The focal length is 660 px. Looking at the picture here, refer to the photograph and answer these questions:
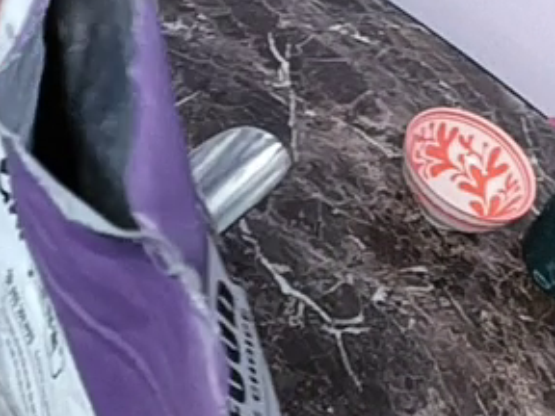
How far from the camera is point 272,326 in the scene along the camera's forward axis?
0.439 m

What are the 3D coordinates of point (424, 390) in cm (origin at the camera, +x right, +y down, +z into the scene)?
(10.3, 12.3, 43.6)

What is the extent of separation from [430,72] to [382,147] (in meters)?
0.140

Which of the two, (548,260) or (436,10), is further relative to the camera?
(436,10)

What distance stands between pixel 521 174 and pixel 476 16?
25.9cm

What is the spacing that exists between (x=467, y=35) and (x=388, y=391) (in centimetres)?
45.2

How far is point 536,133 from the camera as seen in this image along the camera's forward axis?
2.111ft

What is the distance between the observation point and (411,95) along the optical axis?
62.8 cm

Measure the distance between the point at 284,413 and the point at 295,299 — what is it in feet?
0.280

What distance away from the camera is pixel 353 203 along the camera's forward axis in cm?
52.5

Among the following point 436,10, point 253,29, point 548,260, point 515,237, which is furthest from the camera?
point 436,10

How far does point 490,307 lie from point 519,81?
31.8 centimetres

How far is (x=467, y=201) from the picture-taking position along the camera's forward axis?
536 millimetres

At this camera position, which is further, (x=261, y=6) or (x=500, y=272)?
(x=261, y=6)

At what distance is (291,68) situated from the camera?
24.12 inches

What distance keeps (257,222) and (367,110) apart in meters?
0.175

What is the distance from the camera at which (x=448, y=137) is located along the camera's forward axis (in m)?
0.545

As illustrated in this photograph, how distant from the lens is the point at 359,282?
1.570 feet

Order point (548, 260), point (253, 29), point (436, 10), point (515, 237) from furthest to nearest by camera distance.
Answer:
point (436, 10)
point (253, 29)
point (515, 237)
point (548, 260)

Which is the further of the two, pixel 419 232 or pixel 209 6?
pixel 209 6

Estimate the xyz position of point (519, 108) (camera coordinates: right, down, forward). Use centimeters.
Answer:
(25.5, -10.5, 66.2)

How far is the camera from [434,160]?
54.7cm

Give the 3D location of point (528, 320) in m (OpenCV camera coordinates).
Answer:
(0.201, 0.086, 0.494)
